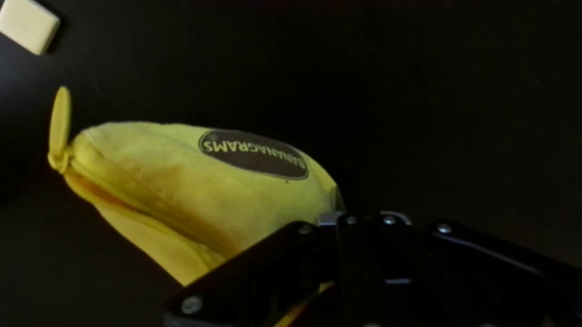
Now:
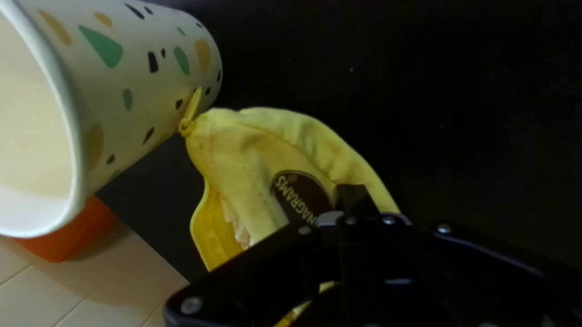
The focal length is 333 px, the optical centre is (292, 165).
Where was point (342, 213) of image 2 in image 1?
on the gripper
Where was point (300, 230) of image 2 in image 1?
on the gripper
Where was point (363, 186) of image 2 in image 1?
moved
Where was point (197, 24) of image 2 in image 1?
out of view
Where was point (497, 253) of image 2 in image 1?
on the gripper
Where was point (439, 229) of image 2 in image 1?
on the gripper
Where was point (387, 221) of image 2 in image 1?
on the gripper
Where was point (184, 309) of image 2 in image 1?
on the gripper
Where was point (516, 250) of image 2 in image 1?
on the gripper
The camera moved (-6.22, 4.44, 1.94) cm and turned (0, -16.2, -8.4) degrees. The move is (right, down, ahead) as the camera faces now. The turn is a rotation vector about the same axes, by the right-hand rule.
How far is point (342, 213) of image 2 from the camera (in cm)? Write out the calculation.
In image 1: it moves with the camera, so can't triangulate
Depth: about 13.8 cm
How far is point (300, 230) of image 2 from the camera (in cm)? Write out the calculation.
In image 1: it moves with the camera, so can't triangulate
Depth: about 11.8 cm
